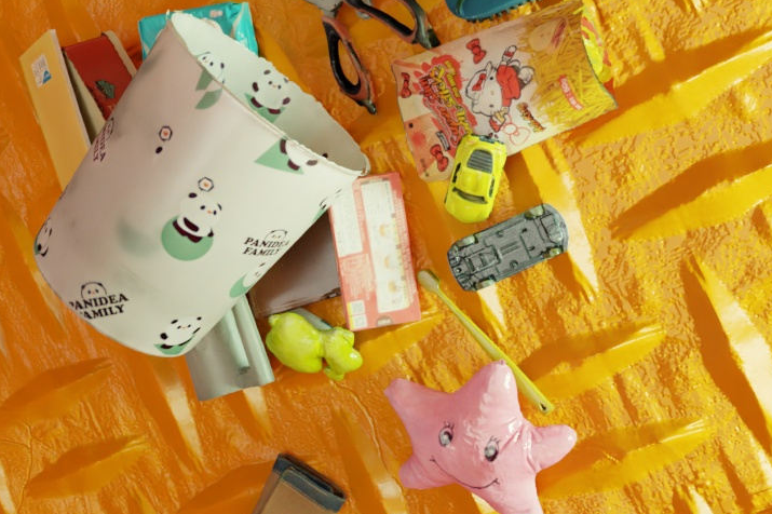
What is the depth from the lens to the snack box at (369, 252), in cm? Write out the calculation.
Edges: (361, 177), (384, 327)
Physical span across the line of sight ≈ 15.3 cm
Span in pixels = √((384 − 361)² + (327 − 177)²) = 152 px
Focal length ≈ 990 px
Distance = focal length × physical span ÷ span in pixels = 990 × 15.3 ÷ 152 = 99.7 cm
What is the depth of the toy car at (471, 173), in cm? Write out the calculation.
Edges: (486, 136), (465, 223)
Physical span across the line of sight ≈ 8.5 cm
Span in pixels = √((486 − 465)² + (223 − 136)²) = 89 px
Distance = focal length × physical span ÷ span in pixels = 990 × 8.5 ÷ 89 = 94.6 cm
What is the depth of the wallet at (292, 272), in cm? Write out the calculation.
Edges: (333, 234), (254, 315)
Physical span across the line of sight ≈ 11.8 cm
Span in pixels = √((333 − 254)² + (315 − 234)²) = 113 px
Distance = focal length × physical span ÷ span in pixels = 990 × 11.8 ÷ 113 = 103.4 cm
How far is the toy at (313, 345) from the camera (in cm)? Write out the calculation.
Edges: (268, 319), (362, 363)
Physical span across the line of sight ≈ 11.0 cm
Span in pixels = √((362 − 268)² + (363 − 319)²) = 104 px
Distance = focal length × physical span ÷ span in pixels = 990 × 11.0 ÷ 104 = 104.7 cm
